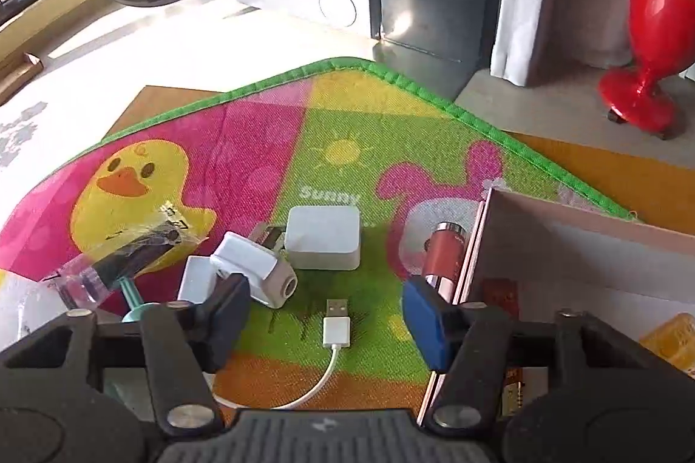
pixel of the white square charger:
(323, 238)
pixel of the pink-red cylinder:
(444, 259)
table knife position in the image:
not in the image
